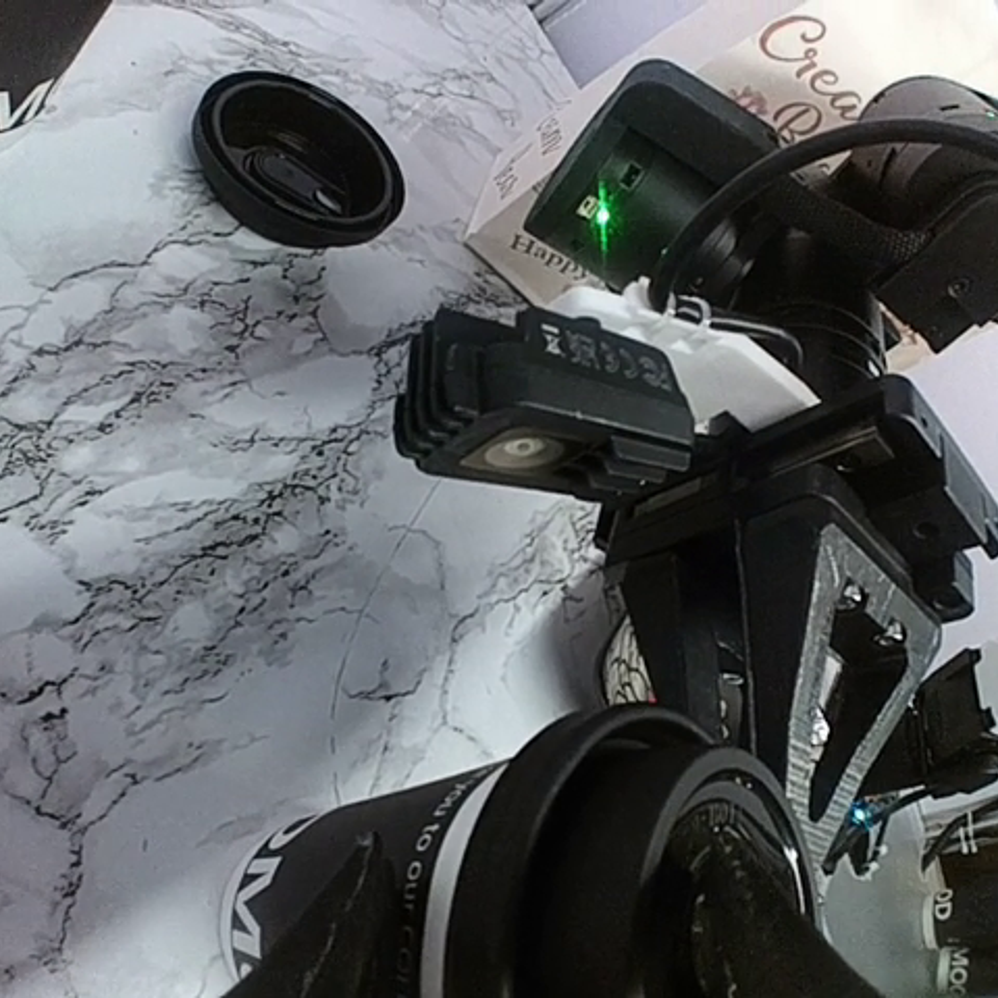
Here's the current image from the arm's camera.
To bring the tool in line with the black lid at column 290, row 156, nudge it left.
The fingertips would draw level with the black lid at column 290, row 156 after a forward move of 8.7 in.
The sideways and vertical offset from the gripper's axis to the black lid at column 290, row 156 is 4.0 in left and 4.5 in up.
